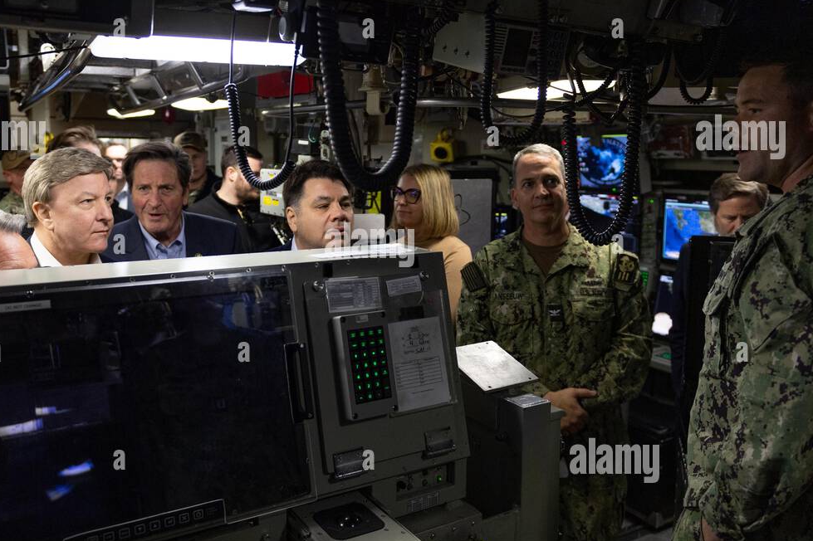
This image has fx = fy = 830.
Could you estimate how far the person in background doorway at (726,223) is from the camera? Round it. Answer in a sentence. In this image, the depth of the person in background doorway at (726,223) is roughly 115 in.
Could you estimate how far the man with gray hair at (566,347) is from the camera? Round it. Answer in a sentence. In this image, the depth of the man with gray hair at (566,347) is roughly 97 in.
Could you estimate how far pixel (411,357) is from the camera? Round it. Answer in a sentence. In this image, the depth of pixel (411,357) is roughly 65 in.
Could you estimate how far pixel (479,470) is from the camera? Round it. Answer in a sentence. In this image, the depth of pixel (479,470) is roughly 73 in.
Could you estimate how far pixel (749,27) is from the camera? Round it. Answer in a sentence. In this image, the depth of pixel (749,27) is roughly 81 in.
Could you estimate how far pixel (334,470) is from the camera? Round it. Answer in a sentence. In this image, the depth of pixel (334,470) is roughly 60 in.
